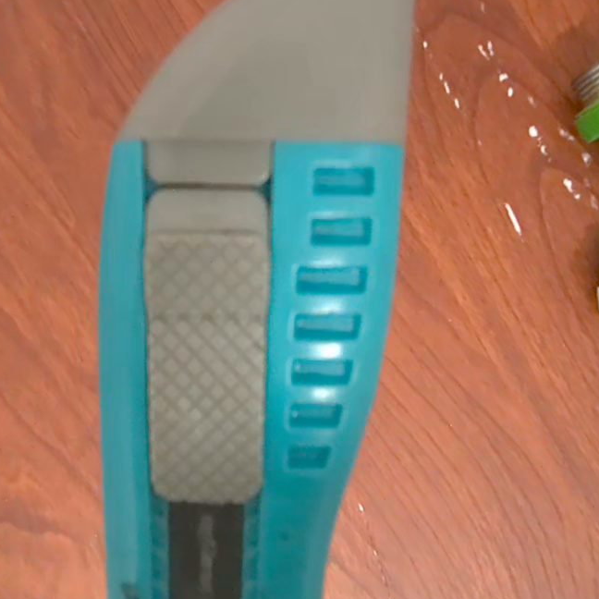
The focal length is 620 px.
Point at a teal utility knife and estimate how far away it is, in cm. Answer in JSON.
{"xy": [256, 157], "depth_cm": 6.8}
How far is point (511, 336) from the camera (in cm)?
22.1
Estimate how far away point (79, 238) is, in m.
0.237
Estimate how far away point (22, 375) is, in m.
0.237
